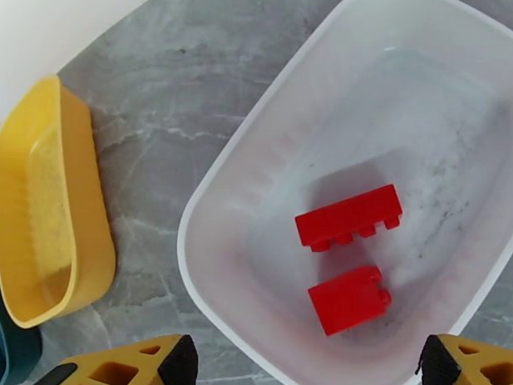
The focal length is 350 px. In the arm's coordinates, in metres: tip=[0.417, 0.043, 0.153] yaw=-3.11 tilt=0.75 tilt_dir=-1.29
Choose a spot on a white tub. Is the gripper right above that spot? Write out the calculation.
White tub: pixel (431, 17)
Going straight down, the gripper lands at: (353, 309)
Error right in the picture ≈ 0.065 m
Error up in the picture ≈ 0.182 m
Picture right, in the arm's axes = (cos(yaw), sin(yaw)) = (cos(-3.11), sin(-3.11)) = (-1.000, -0.032)
Picture up, in the arm's axes = (-sin(yaw), cos(yaw)) = (0.032, -1.000)
Move = error right × picture right + error up × picture up = 0.065 × (-1.000, -0.032) + 0.182 × (0.032, -1.000) = (-0.059, -0.184) m
Target = tip + move = (0.417, 0.043) + (-0.059, -0.184) = (0.358, -0.141) m
Length of the move = √((-0.059)² + (-0.184)²) = 0.193 m
Lined up (within 0.02 m)? 0.193 ≥ 0.02, so no
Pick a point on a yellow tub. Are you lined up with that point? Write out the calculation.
Yellow tub: pixel (43, 209)
Going straight down, the gripper lands at: (353, 309)
Error right in the picture ≈ -0.346 m
Error up in the picture ≈ 0.073 m
Picture right, in the arm's axes = (cos(yaw), sin(yaw)) = (cos(-3.11), sin(-3.11)) = (-1.000, -0.032)
Picture up, in the arm's axes = (-sin(yaw), cos(yaw)) = (0.032, -1.000)
Move = error right × picture right + error up × picture up = -0.346 × (-1.000, -0.032) + 0.073 × (0.032, -1.000) = (0.348, -0.062) m
Target = tip + move = (0.417, 0.043) + (0.348, -0.062) = (0.765, -0.019) m
Length of the move = √(0.348² + (-0.062)²) = 0.353 m
Lined up (within 0.02 m)? 0.353 ≥ 0.02, so no
